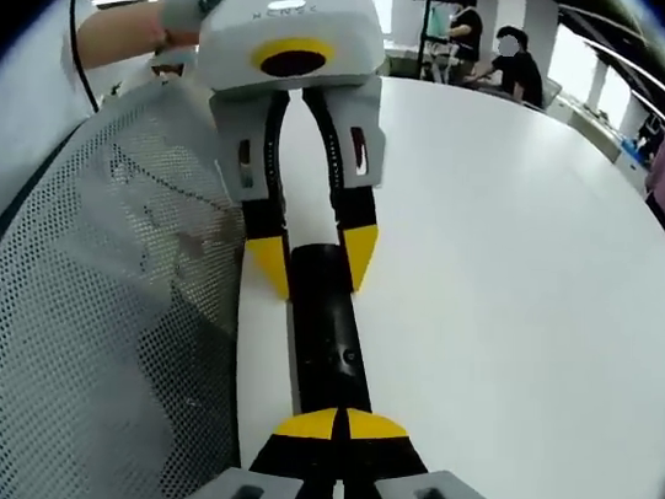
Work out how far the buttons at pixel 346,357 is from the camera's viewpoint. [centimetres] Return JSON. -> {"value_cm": 13.5}
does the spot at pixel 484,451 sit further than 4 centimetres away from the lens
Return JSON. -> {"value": true}
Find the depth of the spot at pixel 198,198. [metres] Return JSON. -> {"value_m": 0.193}
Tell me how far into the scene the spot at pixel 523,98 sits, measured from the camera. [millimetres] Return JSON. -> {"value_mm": 1345}
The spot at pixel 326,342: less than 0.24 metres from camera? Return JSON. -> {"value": true}
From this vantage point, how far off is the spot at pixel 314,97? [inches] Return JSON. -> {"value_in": 5.0}
